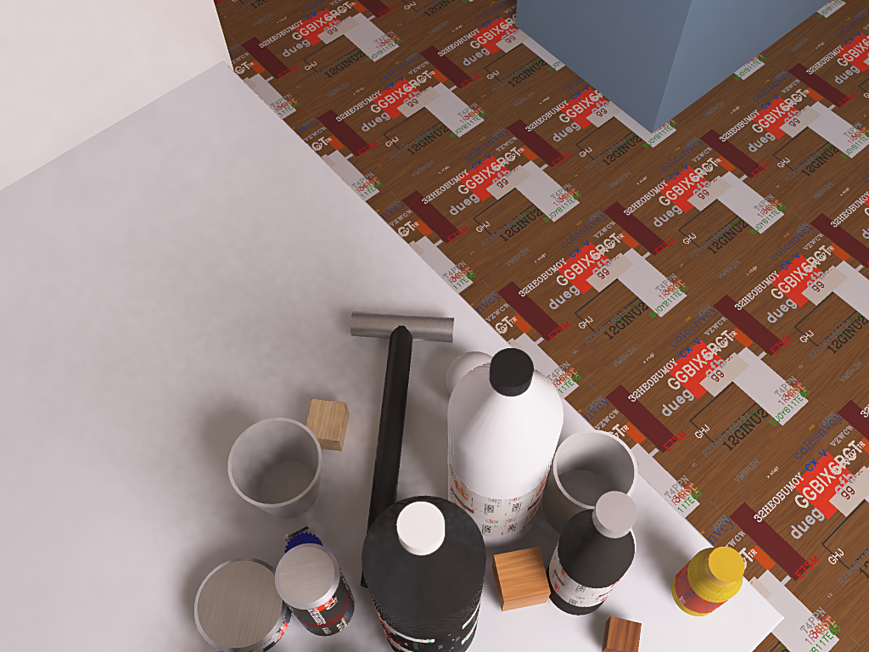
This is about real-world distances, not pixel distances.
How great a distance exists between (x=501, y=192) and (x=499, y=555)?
1276 millimetres

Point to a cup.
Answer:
(277,467)

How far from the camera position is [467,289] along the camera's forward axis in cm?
186.6

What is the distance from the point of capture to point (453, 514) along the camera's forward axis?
0.616 m

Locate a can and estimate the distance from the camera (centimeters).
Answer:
(241, 607), 80.5 centimeters

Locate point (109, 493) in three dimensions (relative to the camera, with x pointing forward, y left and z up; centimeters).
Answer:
(89.4, 32.6, -16.8)

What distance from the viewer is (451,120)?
2.085 meters

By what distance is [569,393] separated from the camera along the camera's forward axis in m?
1.749

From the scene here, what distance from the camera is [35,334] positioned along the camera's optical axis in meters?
0.982

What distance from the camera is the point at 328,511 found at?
34.73 inches

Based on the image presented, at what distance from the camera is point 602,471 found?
87.6 cm

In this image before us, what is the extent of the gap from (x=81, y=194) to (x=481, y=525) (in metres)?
0.637

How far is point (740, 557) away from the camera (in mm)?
749

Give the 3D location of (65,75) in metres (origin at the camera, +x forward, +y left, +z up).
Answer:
(1.028, 0.425, 0.288)

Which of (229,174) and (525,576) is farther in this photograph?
(229,174)

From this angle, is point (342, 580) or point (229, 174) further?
point (229, 174)

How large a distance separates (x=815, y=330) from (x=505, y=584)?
1.248m

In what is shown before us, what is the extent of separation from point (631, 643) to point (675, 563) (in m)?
0.099

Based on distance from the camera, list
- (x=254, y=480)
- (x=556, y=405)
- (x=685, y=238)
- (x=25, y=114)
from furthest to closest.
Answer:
1. (x=685, y=238)
2. (x=25, y=114)
3. (x=254, y=480)
4. (x=556, y=405)
